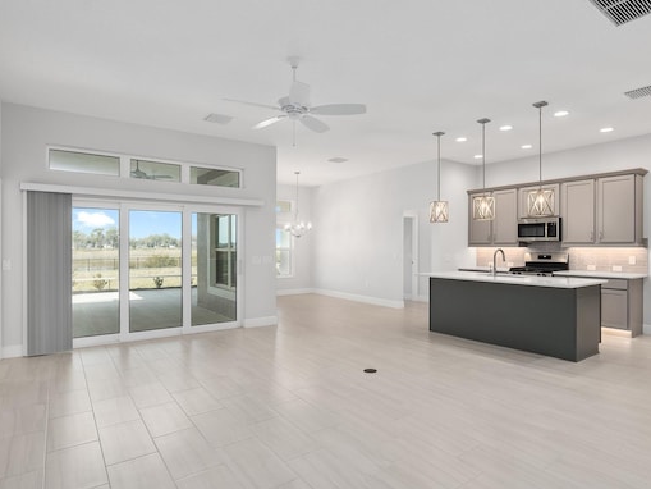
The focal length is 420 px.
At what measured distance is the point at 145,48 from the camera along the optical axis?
382 centimetres

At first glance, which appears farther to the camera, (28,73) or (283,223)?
(283,223)

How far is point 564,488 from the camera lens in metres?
2.27

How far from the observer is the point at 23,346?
207 inches

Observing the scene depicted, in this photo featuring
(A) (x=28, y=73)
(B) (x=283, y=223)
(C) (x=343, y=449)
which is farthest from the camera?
(B) (x=283, y=223)

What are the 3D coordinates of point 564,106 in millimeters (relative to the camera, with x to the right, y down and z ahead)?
(2963, -1699, 5160)

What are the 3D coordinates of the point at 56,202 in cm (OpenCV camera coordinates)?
(-339, -52, 548)

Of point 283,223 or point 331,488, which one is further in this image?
point 283,223

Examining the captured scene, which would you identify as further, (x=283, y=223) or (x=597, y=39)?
(x=283, y=223)

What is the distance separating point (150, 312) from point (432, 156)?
5769 mm

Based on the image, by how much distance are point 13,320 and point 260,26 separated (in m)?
4.55

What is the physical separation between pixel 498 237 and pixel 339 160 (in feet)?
11.4

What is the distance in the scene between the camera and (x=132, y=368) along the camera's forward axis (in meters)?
4.71

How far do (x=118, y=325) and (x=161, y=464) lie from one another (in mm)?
3849

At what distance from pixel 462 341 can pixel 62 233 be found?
549 cm

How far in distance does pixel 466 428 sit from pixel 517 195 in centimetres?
584

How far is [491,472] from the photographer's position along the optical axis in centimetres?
245

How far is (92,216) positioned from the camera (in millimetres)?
5839

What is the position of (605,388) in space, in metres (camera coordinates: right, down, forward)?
(2.64, 1.36, 3.86)

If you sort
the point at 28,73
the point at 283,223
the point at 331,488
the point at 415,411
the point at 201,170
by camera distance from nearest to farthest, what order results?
the point at 331,488 → the point at 415,411 → the point at 28,73 → the point at 201,170 → the point at 283,223

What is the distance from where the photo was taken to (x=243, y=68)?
417 cm

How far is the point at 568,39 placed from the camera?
3517mm

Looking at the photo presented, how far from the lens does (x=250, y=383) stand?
413 centimetres
